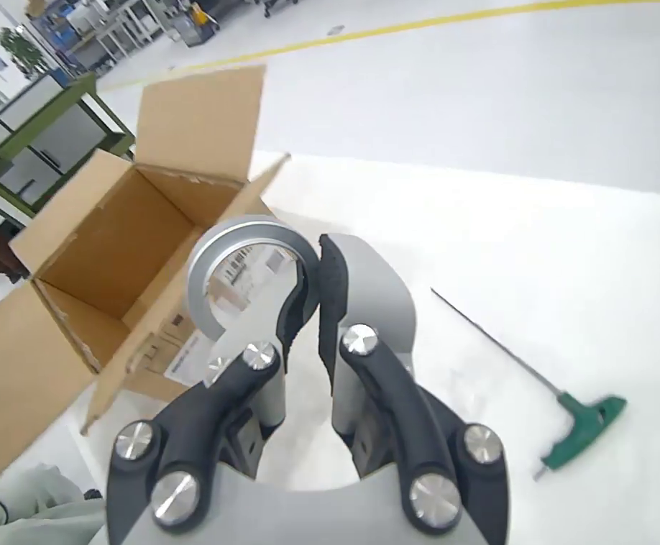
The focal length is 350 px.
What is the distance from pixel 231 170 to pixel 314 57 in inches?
106.96

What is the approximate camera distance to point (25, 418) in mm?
280

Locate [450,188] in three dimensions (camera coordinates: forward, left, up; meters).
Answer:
(0.452, -0.156, 0.110)

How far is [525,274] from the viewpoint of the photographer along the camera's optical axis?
35.2 cm

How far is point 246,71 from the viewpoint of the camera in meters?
0.343

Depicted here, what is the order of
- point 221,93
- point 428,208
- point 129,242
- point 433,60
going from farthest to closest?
point 433,60, point 129,242, point 428,208, point 221,93

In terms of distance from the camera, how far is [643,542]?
216 millimetres

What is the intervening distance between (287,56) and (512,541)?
334.4 centimetres

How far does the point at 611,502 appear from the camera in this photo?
0.236 metres

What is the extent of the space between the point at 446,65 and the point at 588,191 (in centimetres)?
180.5

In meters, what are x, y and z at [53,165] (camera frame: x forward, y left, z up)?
(1.739, 1.515, 0.582)

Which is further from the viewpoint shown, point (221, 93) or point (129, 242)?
point (129, 242)

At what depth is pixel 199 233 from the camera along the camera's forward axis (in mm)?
626

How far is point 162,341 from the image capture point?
32.8 centimetres

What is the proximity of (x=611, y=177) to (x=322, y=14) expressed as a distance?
3124 mm

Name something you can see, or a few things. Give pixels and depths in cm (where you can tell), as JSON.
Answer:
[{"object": "cardboard box", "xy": [93, 249], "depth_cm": 51.7}, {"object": "silver metal ring", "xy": [244, 234]}, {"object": "T-handle hex key", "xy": [587, 423], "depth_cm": 25.6}, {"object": "table", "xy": [553, 243], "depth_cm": 35.6}]

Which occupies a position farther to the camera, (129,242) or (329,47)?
(329,47)

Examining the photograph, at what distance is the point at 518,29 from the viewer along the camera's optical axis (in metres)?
1.738
